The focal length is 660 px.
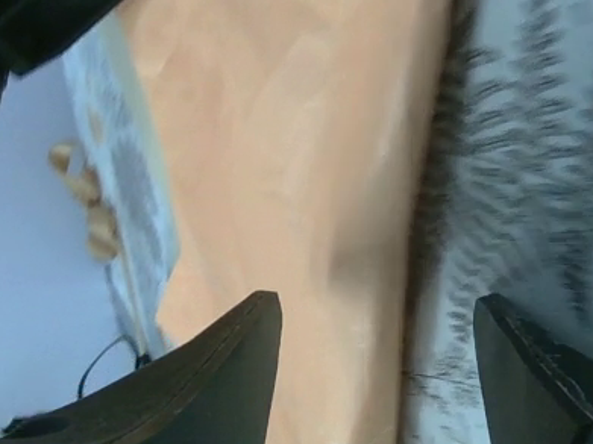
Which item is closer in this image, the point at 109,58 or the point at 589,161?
the point at 589,161

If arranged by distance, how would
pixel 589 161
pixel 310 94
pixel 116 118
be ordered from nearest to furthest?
pixel 589 161, pixel 310 94, pixel 116 118

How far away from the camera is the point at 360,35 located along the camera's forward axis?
0.141 m

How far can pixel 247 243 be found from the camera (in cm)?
22.5

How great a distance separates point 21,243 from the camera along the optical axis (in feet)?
2.722

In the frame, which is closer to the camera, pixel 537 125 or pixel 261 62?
pixel 537 125

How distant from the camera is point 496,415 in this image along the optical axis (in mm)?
124

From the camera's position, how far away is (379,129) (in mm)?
144

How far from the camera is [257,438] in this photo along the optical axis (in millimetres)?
123

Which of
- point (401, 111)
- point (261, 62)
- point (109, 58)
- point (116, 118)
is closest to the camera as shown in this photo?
point (401, 111)

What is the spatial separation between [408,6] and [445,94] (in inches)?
0.96

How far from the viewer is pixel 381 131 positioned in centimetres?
14.4

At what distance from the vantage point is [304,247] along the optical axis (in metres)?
0.184

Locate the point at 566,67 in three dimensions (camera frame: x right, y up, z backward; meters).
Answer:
(0.048, 0.028, -0.111)

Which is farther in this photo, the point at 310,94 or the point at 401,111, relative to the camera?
the point at 310,94

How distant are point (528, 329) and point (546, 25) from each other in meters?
0.055

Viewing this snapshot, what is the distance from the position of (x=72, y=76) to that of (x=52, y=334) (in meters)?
0.351

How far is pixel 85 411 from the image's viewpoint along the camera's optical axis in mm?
82

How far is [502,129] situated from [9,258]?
0.800m

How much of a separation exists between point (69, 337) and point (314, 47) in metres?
0.824

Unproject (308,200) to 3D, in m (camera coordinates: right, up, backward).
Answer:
(0.004, 0.006, -0.174)

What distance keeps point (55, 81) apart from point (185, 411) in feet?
2.477

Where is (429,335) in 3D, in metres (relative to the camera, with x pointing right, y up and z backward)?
(0.037, -0.031, -0.176)
